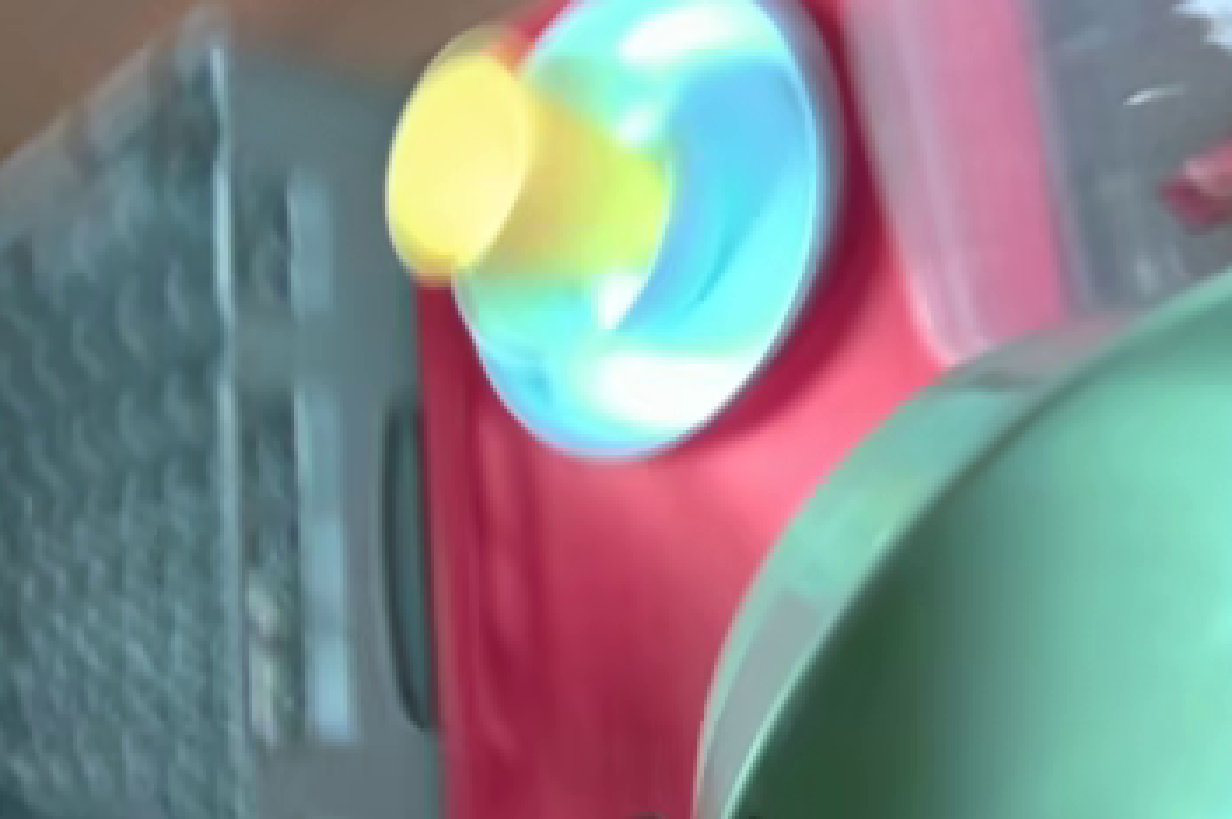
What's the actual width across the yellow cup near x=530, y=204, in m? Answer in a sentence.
A grasp on the yellow cup near x=530, y=204 requires a jaw opening of about 0.097 m.
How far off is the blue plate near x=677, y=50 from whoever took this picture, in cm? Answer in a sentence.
From where the picture was taken, the blue plate near x=677, y=50 is about 43.2 cm away.
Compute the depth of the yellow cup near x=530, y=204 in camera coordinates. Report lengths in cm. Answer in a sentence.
From the viewpoint of this photo, the yellow cup near x=530, y=204 is 37.9 cm away.
